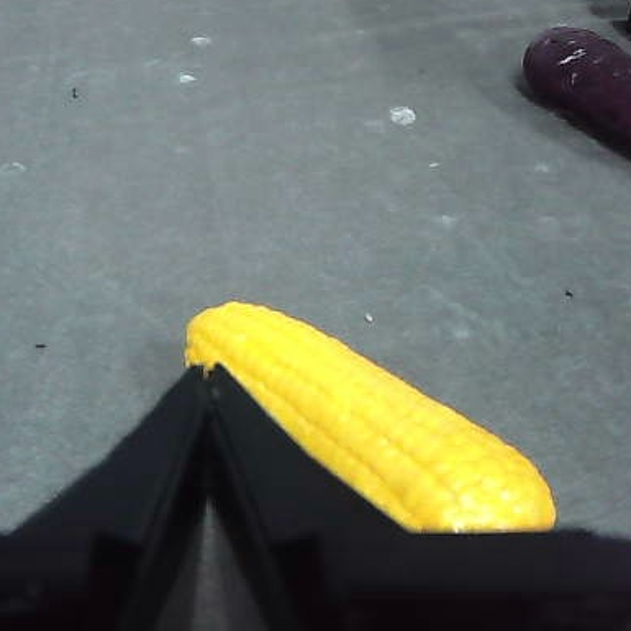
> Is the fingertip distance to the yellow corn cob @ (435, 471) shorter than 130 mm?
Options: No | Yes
Yes
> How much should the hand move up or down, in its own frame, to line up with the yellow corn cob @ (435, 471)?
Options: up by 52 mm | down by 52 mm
down by 52 mm
